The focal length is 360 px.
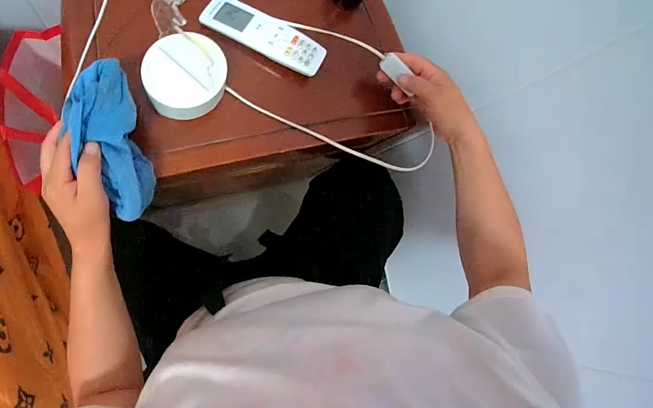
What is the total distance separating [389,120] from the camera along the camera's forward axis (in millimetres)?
507

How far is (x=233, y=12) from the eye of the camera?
0.393 metres

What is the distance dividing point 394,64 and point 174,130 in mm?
286

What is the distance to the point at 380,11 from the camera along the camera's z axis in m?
0.495

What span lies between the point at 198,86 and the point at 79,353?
0.321m

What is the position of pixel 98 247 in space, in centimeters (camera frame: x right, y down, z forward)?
(-20.8, 4.4, 27.8)

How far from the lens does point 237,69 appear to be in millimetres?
407

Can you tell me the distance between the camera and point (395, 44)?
1.620ft

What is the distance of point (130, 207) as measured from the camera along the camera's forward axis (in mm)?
299

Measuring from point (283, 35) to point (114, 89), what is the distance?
0.719 feet

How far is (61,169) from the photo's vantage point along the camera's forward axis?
0.837 feet

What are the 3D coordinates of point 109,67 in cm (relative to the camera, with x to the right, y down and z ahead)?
(-21.4, -14.1, 29.0)

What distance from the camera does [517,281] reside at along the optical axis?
1.234ft

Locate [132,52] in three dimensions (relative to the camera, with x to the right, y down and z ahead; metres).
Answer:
(-0.224, -0.184, 0.349)

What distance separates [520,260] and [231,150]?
37.5 centimetres

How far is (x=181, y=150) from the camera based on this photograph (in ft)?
1.255

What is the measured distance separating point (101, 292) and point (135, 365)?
0.401 ft
